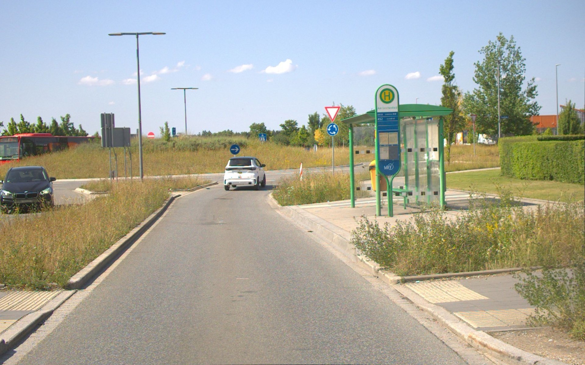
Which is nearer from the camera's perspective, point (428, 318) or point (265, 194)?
point (428, 318)

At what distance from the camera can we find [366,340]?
9.00 m

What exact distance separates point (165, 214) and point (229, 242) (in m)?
9.84

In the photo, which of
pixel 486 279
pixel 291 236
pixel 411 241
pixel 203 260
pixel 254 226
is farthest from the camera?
pixel 254 226

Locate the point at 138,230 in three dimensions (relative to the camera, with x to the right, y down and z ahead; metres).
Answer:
(-3.19, 1.08, 21.91)

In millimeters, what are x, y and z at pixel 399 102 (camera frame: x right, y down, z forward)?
(2430, -1702, 23308)

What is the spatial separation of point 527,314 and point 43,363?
4.41 meters

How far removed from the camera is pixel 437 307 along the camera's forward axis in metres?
10.7

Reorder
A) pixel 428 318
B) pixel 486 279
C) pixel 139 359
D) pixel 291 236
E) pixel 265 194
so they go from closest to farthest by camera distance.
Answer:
pixel 139 359 < pixel 428 318 < pixel 486 279 < pixel 291 236 < pixel 265 194

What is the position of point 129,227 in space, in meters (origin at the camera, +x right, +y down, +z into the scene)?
(-3.40, 1.01, 21.95)

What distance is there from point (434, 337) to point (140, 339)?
2.54 meters

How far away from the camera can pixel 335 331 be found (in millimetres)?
9469

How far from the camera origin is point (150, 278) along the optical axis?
13.7 meters

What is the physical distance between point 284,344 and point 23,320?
2692mm

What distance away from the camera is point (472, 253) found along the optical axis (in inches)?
510

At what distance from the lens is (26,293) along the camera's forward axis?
40.1 feet

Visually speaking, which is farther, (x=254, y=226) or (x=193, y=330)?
(x=254, y=226)

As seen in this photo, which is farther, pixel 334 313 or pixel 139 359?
pixel 334 313

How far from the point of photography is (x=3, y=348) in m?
8.07

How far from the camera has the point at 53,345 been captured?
345 inches

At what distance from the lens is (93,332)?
372 inches

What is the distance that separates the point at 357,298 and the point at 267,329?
7.58ft

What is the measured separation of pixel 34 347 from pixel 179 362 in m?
1.46
